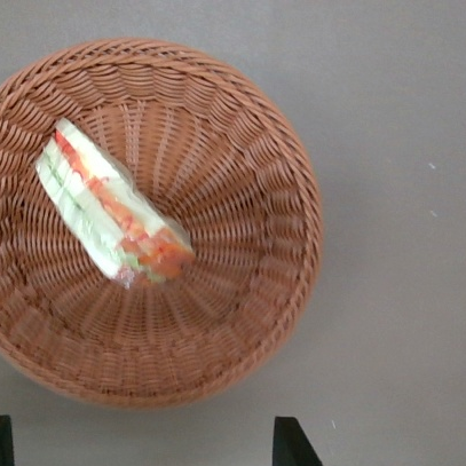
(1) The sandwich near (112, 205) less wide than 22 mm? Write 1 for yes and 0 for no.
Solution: 0
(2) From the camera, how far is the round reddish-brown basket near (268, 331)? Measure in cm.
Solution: about 37.1 cm
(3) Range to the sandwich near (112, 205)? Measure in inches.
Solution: about 11.3 in
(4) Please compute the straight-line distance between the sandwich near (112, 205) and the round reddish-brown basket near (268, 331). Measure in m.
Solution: about 0.170 m
